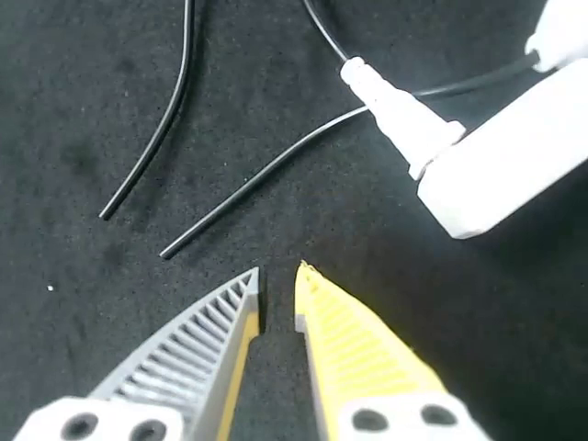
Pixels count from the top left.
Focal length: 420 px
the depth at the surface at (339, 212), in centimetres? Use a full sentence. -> The estimated depth of the surface at (339, 212) from the camera is 13.9 centimetres.
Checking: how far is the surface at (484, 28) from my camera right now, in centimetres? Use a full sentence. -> The surface at (484, 28) has a depth from the camera of 13.3 centimetres.
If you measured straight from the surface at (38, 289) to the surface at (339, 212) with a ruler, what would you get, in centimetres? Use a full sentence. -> The 3D distance between the surface at (38, 289) and the surface at (339, 212) comes to 12.3 centimetres.
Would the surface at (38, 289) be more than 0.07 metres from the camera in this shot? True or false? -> true
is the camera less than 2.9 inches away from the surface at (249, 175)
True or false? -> false
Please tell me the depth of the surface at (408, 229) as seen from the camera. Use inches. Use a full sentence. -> The estimated depth of the surface at (408, 229) from the camera is 5.2 inches.
